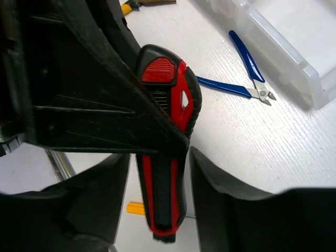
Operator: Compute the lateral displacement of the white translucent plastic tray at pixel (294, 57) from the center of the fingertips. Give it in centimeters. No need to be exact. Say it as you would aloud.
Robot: Fourteen centimetres to the right
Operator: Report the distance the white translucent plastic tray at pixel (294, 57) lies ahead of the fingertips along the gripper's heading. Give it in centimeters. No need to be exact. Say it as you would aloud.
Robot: Twelve centimetres
